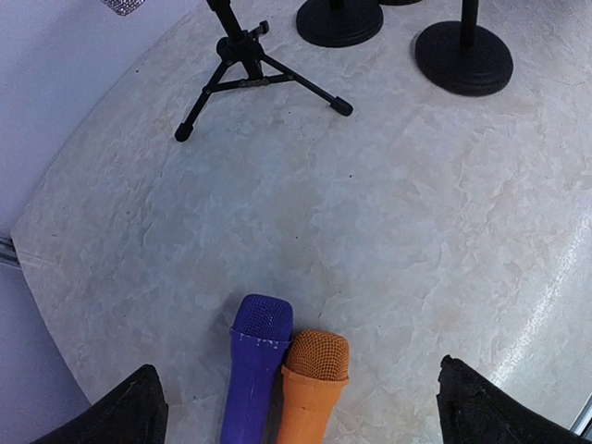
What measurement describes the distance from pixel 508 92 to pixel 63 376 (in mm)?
613

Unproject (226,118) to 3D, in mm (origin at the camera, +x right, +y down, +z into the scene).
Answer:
(-78, -114, 344)

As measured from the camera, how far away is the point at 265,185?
0.306 metres

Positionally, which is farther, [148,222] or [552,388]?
[148,222]

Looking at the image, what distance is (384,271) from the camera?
259mm

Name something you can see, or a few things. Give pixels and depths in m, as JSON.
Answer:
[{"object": "purple mic", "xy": [254, 370], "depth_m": 0.218}, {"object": "orange mic", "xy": [310, 388], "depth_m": 0.200}]

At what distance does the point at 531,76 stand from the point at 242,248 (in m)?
0.368

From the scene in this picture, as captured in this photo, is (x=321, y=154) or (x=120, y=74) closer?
(x=321, y=154)

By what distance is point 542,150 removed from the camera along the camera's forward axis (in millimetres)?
254

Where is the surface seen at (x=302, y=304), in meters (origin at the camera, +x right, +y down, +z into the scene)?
(0.005, 0.068, 0.265)

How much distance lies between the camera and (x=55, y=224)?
0.366 meters

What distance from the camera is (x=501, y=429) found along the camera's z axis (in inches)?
2.19

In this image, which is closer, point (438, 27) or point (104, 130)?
point (438, 27)

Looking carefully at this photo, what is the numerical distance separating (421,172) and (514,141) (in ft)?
0.353

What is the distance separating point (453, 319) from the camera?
0.234 m

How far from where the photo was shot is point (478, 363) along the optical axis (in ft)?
0.713

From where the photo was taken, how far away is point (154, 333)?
28.7 cm

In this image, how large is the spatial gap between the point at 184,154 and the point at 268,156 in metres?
0.101
